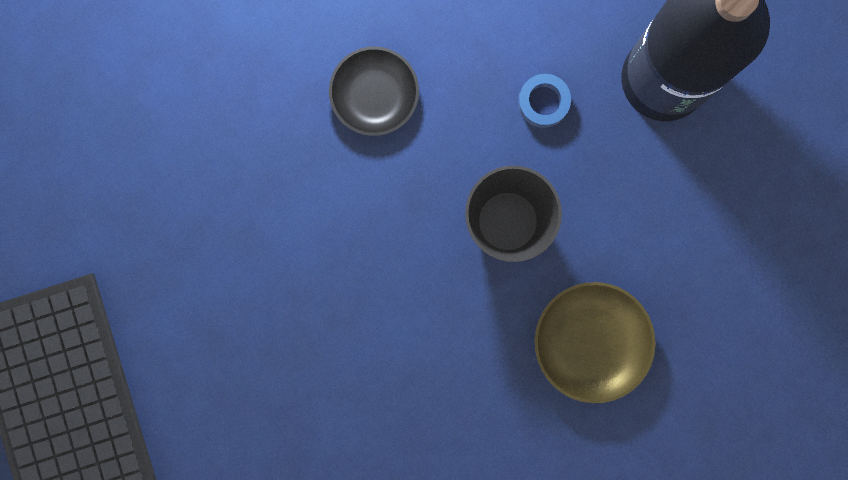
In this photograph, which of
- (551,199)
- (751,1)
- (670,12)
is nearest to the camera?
(751,1)

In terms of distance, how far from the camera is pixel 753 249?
4.260 feet

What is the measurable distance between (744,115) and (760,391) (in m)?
0.28

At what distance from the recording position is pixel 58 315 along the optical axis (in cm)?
127.7

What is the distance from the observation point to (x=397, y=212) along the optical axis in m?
1.30

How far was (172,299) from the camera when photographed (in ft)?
4.25

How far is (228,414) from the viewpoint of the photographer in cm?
128.7

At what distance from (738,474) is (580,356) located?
0.19 metres

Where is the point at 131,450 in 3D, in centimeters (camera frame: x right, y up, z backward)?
(-28.3, -20.4, -126.7)

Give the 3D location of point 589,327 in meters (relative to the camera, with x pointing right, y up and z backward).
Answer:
(0.163, -0.086, -1.289)

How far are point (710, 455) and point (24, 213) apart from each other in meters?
0.72

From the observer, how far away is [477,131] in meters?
1.31

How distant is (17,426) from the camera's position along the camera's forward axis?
4.173 ft

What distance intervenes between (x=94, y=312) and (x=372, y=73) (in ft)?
1.19

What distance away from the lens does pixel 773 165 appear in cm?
130.5

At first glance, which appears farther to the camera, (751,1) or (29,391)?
(29,391)

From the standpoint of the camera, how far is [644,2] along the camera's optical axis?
1.32m

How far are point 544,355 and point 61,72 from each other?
558mm

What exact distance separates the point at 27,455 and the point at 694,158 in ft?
2.35

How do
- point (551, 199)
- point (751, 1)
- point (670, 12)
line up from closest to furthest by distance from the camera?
point (751, 1)
point (670, 12)
point (551, 199)

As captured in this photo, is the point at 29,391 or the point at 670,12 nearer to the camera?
the point at 670,12

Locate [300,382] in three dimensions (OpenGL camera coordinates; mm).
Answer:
(-122, -140, -1289)
